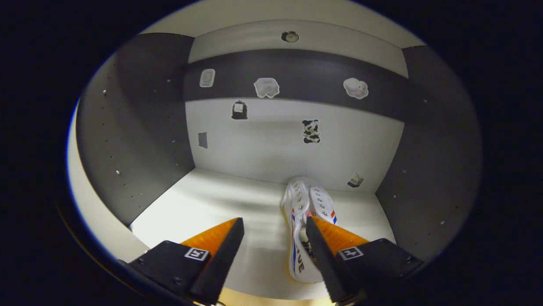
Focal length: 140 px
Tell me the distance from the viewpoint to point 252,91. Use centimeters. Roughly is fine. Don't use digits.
twenty-four centimetres

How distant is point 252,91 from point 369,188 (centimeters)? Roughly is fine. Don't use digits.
thirty-seven centimetres

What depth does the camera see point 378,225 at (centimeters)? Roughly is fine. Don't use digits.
eighteen centimetres

